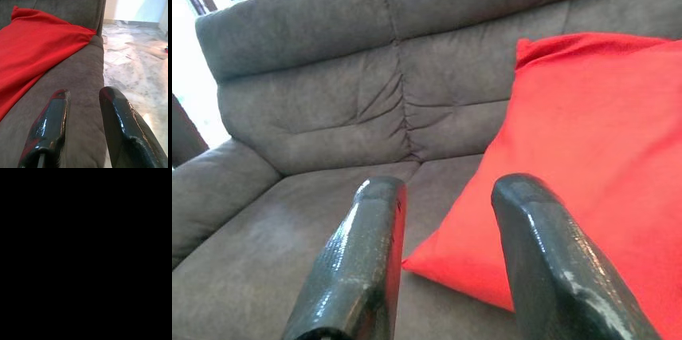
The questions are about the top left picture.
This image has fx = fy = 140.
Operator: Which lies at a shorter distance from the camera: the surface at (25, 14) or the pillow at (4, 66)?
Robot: The pillow at (4, 66).
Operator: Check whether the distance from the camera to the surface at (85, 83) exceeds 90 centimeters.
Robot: No.
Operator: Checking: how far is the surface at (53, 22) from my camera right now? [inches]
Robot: ~23.3 inches.
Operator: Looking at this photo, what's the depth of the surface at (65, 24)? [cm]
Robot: ~59.7 centimeters.
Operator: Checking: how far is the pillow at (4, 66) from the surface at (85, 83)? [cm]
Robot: ~23.5 centimeters.
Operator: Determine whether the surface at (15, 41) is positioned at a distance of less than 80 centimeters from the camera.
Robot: Yes.
